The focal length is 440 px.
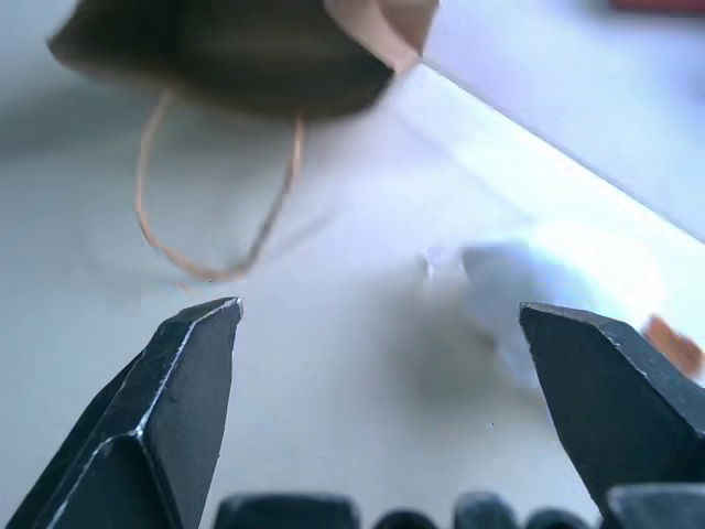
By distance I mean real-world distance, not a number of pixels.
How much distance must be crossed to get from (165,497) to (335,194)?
0.586 ft

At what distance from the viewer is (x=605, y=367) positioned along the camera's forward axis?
0.073m

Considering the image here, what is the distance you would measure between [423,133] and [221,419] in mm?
209

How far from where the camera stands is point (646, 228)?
0.208 metres

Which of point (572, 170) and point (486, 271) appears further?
point (572, 170)

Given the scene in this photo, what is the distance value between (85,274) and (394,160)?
0.540ft

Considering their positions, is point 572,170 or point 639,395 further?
point 572,170

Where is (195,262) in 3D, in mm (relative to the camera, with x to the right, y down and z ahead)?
(-70, -1, 202)

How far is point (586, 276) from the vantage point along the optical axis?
0.146 m

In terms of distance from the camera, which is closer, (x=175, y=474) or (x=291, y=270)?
(x=175, y=474)

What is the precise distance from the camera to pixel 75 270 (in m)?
0.201

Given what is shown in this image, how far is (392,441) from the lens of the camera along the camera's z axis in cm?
15.0

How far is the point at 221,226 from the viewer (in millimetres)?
213

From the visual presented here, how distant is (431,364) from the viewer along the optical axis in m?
0.169

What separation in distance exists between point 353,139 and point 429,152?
0.044 metres

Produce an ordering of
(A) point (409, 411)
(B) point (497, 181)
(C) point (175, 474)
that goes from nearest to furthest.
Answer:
(C) point (175, 474) < (A) point (409, 411) < (B) point (497, 181)

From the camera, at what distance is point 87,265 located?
203 millimetres

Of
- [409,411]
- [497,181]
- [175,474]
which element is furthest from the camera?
[497,181]

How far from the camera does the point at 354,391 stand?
0.164m

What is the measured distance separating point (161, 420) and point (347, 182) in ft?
0.597

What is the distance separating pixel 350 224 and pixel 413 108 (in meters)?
0.099

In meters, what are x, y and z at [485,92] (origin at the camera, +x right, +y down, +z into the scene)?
(0.086, -0.109, 0.272)

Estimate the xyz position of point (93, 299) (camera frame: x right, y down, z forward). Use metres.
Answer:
(-0.113, 0.015, 0.193)
